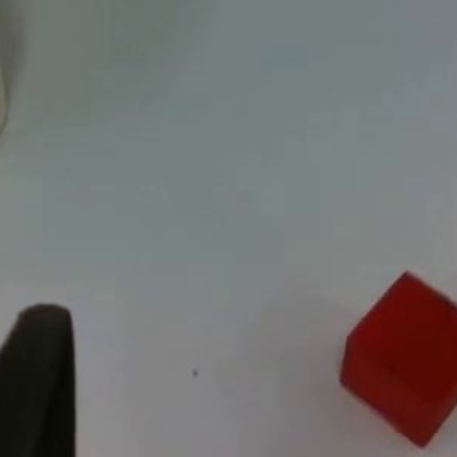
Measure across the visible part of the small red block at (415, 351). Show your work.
Physical size ~ 6.7 cm
Edge pixels: (372, 409), (453, 303)
Apparent size = sqrt((453 - 372)**2 + (409 - 303)**2) = 133 px
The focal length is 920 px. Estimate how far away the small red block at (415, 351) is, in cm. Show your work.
Distance from the camera = focal length * physical size / apparent size = 920 * 6.7 / 133 = 46.3 cm
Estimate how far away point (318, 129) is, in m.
0.585
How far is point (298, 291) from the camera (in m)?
0.512
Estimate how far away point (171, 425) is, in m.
0.471
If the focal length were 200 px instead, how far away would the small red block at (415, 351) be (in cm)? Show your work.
Distance from the camera = focal length * physical size / apparent size = 200 * 6.7 / 133 = 10.1 cm
